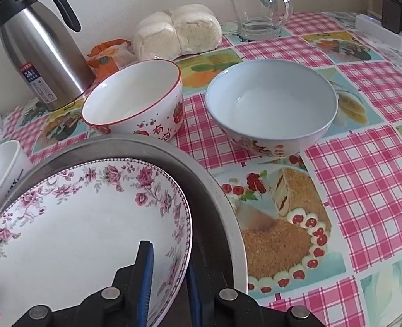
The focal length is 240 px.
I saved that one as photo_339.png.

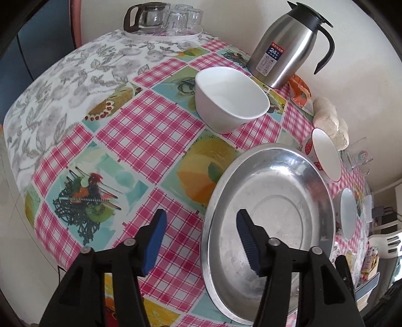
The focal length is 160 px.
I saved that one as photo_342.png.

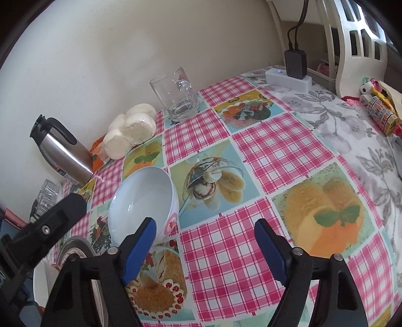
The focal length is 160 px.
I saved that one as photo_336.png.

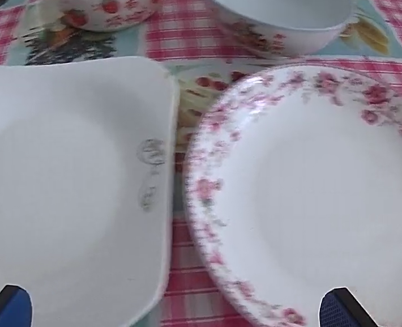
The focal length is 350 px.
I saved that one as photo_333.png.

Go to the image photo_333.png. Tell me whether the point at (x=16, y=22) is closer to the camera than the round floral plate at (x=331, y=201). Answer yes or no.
no
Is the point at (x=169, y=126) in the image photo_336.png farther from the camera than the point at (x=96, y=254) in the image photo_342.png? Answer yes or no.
yes
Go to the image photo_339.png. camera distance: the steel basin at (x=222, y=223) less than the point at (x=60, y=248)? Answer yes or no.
yes
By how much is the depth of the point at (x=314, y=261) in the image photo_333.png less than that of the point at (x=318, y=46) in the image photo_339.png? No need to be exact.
153 mm
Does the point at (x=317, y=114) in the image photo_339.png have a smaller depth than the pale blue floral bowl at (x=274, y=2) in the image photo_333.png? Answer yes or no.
yes
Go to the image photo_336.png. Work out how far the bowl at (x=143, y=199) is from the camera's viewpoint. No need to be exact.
about 215 mm
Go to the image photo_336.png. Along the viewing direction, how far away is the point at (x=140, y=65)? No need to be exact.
about 342 mm
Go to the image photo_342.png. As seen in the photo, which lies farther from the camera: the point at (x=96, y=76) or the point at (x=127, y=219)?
the point at (x=96, y=76)
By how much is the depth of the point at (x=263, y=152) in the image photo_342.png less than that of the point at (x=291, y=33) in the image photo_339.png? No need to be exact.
210 mm
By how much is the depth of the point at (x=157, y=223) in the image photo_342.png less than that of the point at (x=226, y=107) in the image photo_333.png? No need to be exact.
106 mm
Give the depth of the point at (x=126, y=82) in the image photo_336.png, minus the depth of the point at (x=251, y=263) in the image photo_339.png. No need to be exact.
206 mm
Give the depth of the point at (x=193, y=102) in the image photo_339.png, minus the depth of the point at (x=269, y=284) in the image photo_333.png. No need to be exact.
134 mm
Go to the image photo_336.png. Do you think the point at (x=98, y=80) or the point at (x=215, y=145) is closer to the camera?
the point at (x=215, y=145)
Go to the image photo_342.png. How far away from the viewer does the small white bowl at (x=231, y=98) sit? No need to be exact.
about 263 mm
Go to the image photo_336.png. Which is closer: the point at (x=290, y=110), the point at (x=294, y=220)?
the point at (x=294, y=220)
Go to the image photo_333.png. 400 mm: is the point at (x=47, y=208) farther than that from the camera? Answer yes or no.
no
